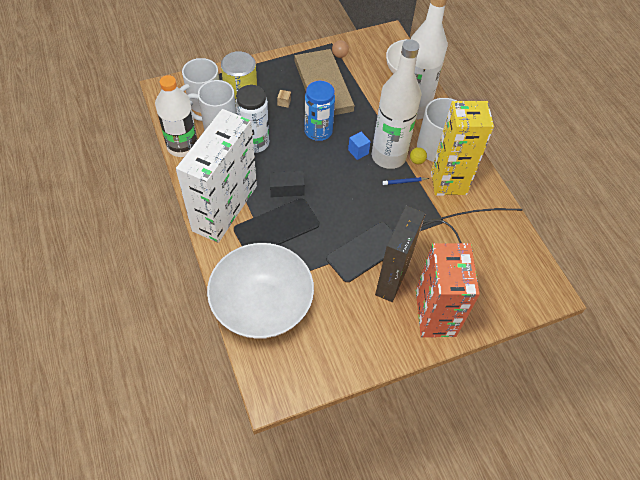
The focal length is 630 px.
How far from the camera would you say the jar located at column 319, row 110 is (m)? Round it.
=> About 1.3 m.
How far from the camera would you say the bottle located at column 175, row 118 is (m)? Round it.
=> About 1.3 m.
How far from the camera would you say pixel column 192, row 258 is (m)? Round it.
=> About 2.1 m.
How far from the camera would you say pixel column 252, row 465 is (m)? Round it.
=> About 1.7 m.
How far from the camera would you say pixel column 606, row 190 is (m)? Round it.
=> About 2.3 m.
How far from the camera would you say pixel column 146, row 173 is (m)? Round it.
=> About 2.2 m.
